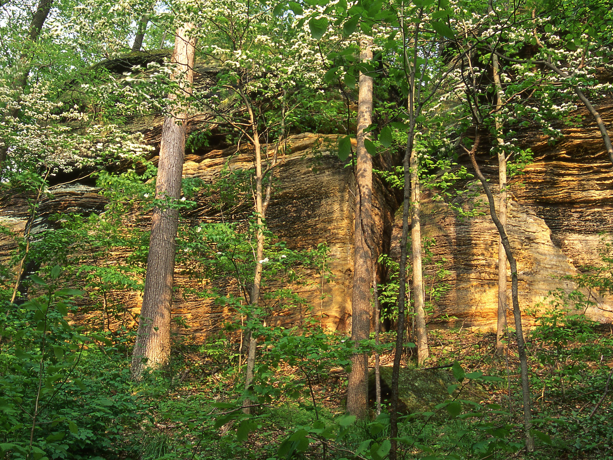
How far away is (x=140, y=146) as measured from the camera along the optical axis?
1115 centimetres

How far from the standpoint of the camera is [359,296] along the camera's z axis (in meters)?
7.94

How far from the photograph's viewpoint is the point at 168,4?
866 centimetres

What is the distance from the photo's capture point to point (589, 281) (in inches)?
380

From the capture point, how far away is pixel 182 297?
11.6 m

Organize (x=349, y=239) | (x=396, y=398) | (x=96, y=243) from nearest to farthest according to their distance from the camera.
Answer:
(x=396, y=398)
(x=96, y=243)
(x=349, y=239)

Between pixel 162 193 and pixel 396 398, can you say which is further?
pixel 162 193

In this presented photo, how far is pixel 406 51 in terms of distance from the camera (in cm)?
232

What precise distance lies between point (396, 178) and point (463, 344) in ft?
14.9

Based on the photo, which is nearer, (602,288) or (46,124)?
(602,288)

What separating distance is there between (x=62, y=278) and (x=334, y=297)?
654cm

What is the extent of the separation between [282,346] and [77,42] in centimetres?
858

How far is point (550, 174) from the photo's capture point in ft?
43.0

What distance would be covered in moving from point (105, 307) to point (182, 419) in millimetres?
7963

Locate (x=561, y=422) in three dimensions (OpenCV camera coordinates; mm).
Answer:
(2055, 1549, 3390)

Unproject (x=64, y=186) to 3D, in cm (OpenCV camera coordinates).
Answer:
(-787, -142, 1374)

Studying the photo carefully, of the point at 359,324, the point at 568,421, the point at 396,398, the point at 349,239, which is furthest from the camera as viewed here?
the point at 349,239

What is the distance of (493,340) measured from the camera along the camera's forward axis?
10638 millimetres

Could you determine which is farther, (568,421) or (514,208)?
(514,208)

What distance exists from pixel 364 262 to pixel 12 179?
10520 millimetres

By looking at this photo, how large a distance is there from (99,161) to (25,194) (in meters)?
5.59

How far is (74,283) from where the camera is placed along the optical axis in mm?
10364

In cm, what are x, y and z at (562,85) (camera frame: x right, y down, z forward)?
(340, -192, 558)
